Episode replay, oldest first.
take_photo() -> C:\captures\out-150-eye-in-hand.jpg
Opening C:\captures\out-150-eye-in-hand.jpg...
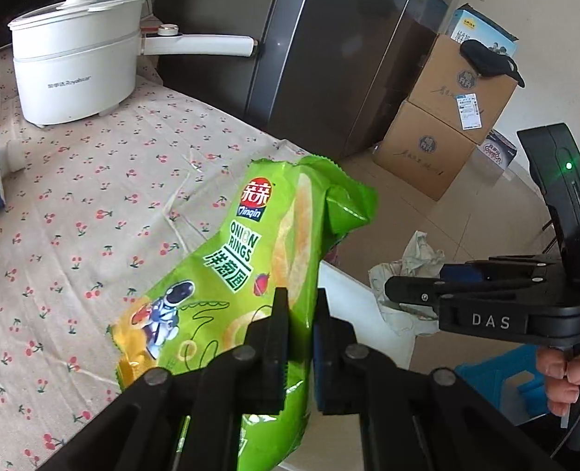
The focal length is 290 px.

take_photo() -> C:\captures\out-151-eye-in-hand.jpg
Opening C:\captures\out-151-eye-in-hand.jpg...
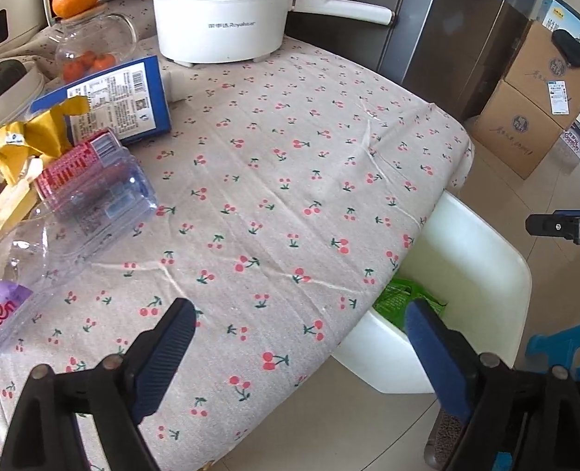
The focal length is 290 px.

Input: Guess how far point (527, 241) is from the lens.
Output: 696 millimeters
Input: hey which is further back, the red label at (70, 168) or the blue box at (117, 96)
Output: the blue box
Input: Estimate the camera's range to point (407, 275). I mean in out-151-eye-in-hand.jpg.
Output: 483 millimeters
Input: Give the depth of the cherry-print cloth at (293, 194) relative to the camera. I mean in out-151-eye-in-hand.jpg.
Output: 251 millimeters
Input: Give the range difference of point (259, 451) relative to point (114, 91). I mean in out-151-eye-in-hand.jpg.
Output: 138 millimeters
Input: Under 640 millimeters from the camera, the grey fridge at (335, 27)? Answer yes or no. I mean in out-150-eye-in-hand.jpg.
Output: yes
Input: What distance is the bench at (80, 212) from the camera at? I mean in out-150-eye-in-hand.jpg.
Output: 229 millimeters
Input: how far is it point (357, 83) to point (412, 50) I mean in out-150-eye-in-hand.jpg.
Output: 360 millimeters
